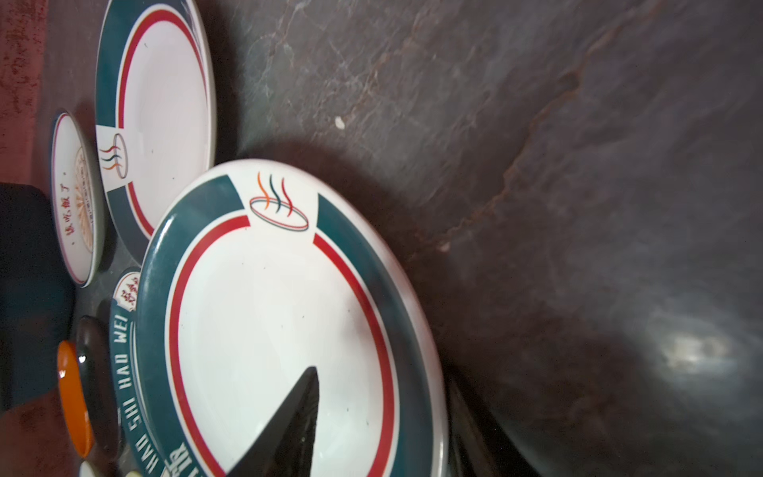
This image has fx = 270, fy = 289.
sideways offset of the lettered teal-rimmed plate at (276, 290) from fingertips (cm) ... 5 left
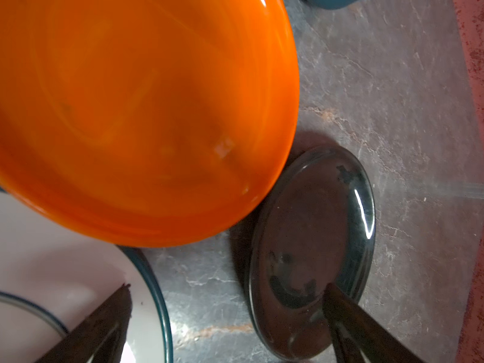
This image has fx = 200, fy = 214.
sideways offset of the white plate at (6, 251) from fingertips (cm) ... 8 left
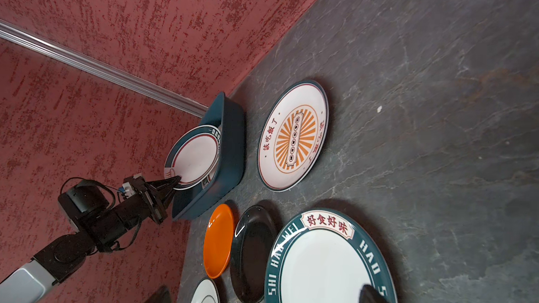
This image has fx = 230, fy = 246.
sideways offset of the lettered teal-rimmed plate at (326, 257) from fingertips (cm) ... 8 right
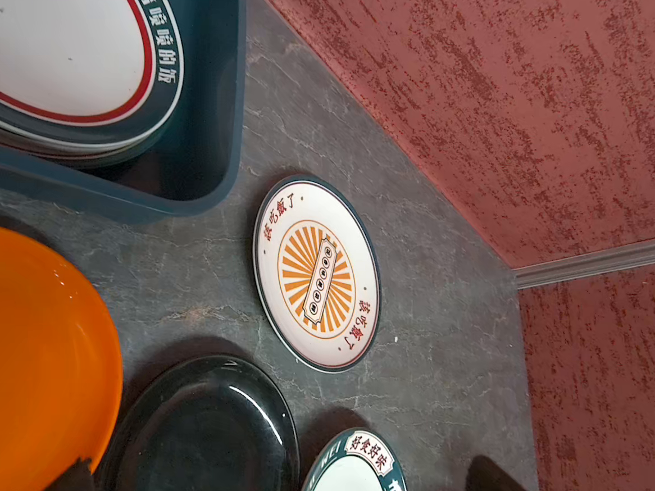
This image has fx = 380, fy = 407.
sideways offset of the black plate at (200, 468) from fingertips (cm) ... 5 left
